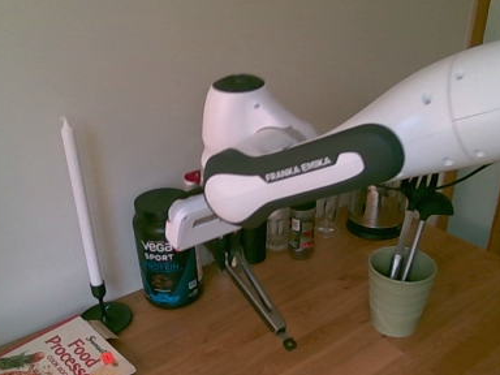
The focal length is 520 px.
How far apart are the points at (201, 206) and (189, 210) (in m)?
0.020
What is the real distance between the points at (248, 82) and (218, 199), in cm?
18.0
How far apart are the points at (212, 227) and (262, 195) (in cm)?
22.8
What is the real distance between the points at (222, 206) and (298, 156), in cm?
12.4
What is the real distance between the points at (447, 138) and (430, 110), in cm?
3.1
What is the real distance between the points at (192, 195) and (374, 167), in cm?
32.6
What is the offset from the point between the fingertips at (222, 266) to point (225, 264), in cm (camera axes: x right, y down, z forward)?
0.8, -0.3, -1.4
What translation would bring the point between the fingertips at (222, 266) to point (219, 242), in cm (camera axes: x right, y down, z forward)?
0.0, -4.2, -6.5
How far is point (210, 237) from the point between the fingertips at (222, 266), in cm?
11.2
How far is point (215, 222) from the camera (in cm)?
80.5
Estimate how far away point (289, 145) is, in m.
0.655
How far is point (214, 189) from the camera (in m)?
0.623
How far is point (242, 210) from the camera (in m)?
0.615
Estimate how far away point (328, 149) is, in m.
0.528
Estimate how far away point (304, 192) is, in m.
0.567
